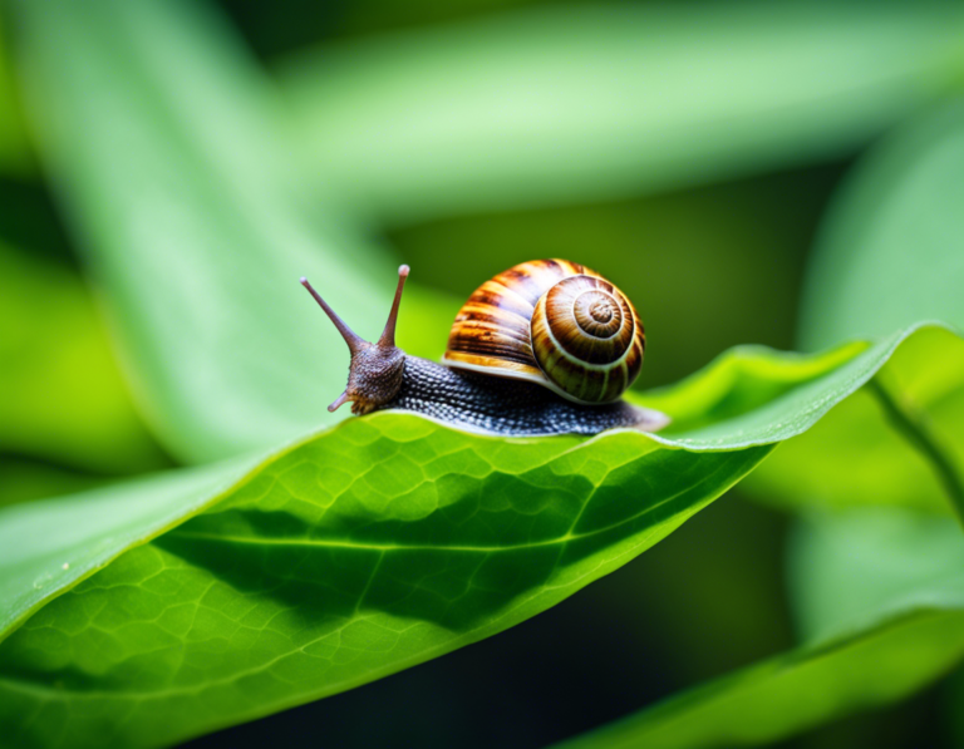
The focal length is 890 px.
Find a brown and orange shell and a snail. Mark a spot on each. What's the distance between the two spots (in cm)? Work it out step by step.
Brown and orange shell: pixel (550, 330), depth ≈ 11.0 cm
Snail: pixel (512, 358), depth ≈ 11.4 cm
Difference in the image plane ≈ 0.6 cm
Depth difference = 11.4 - 11.0 = 0.4 cm
Distance = sqrt(difference in the image plane^2 + depth difference^2) = sqrt(0.6^2 + 0.4^2) = 0.7 cm
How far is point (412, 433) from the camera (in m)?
0.075
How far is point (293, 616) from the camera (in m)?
0.079
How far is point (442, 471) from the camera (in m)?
0.077
